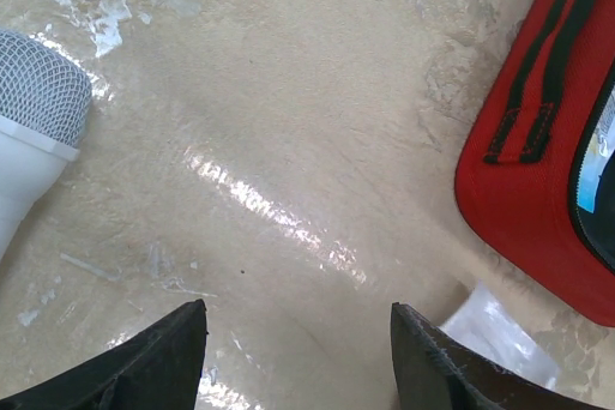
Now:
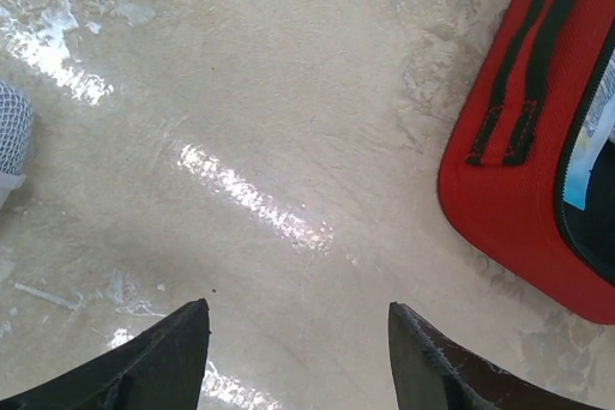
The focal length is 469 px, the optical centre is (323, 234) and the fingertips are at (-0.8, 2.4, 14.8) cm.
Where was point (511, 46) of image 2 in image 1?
[529, 51]
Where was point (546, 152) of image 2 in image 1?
[561, 151]
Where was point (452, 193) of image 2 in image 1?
[468, 191]
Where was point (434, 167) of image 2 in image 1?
[452, 165]
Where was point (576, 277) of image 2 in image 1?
[586, 272]
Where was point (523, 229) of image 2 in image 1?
[537, 224]
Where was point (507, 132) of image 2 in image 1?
[524, 133]
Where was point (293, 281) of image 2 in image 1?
[316, 267]
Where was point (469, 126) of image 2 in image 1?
[487, 126]
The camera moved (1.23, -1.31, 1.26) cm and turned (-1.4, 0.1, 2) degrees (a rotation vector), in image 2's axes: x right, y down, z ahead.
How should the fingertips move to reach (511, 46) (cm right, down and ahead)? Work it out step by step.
Same point in image 1: (529, 51)
Lens distortion: small, but the shift is too small to rely on once the turn is undone
Estimated depth ≈ 25.6 cm
Right of the camera ≈ 10.4 cm
Down from the camera ≈ -10.4 cm
From the fingertips = (right, down, depth) − fingertips = (10.4, -10.4, 25.6) − (-0.8, 2.4, 14.8) = (11.2, -12.8, 10.8) cm
Is that point where the fingertips would close? no
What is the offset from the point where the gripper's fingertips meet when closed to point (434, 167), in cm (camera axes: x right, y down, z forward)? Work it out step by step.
Same point in image 1: (452, 165)
Lens distortion: small
Without the rotation = (452, 165) rotated by (1.4, -0.1, -2) degrees = (449, 149)
Parallax in y = 149 − 167 = -18 px
Pixels from centre = 149 − 234 = -85 px
Depth = (focal length × move down − pixels from centre × move ahead) / parallax = (469 × (-1.31) − (-85) × 1.26) / (-18) = (-614.39 − (-107.1)) / (-18) = -507.29 / (-18) = 28.2 cm
Right of the camera = (x − centre x) × depth / focal length = (434 − 323) × 28.2 / 469 = 6.7 cm
Down from the camera = (y − centre y) × depth / focal length = (167 − 234) × 28.2 / 469 = -4.0 cm
From the fingertips = (right, down, depth) − fingertips = (6.7, -4.0, 28.2) − (-0.8, 2.4, 14.8) = (7.5, -6.4, 13.4) cm
Is that point where the fingertips would close? no
